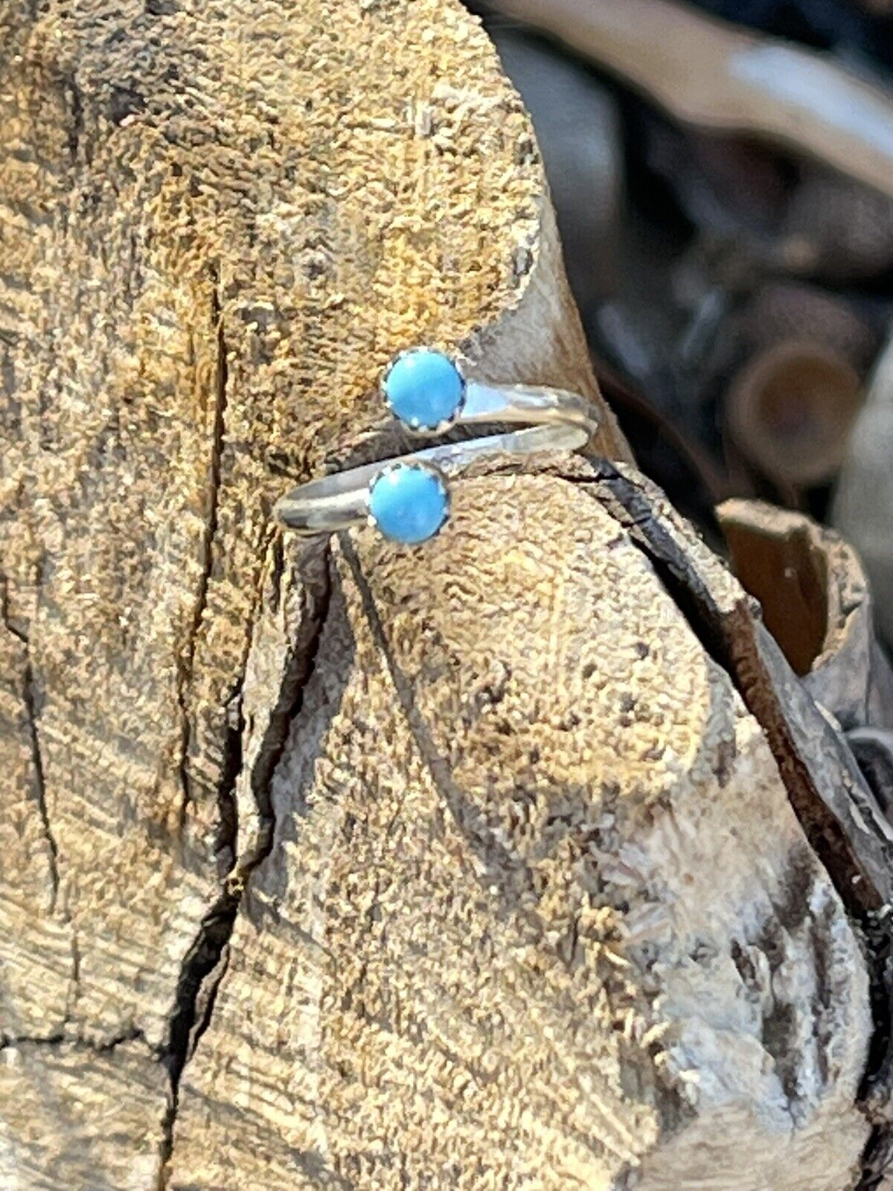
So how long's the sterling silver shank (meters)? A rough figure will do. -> 0.02
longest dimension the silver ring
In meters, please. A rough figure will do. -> 0.02
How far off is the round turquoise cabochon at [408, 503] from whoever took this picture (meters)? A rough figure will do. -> 0.13
